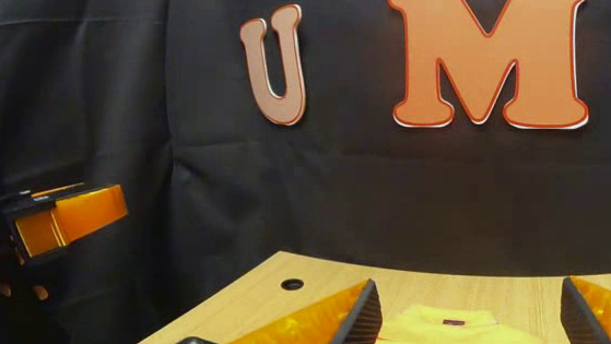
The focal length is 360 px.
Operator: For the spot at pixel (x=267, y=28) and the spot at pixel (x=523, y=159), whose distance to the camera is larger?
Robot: the spot at pixel (x=267, y=28)
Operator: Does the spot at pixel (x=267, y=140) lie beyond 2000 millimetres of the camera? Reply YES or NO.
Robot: NO
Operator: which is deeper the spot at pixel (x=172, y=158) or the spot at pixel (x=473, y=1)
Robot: the spot at pixel (x=172, y=158)
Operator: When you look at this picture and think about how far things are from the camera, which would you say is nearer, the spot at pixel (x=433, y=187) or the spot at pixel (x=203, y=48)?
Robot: the spot at pixel (x=433, y=187)
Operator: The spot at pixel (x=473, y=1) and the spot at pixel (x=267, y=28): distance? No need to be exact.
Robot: ~475 millimetres
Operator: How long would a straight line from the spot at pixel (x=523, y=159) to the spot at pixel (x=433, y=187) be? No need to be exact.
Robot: ~187 millimetres
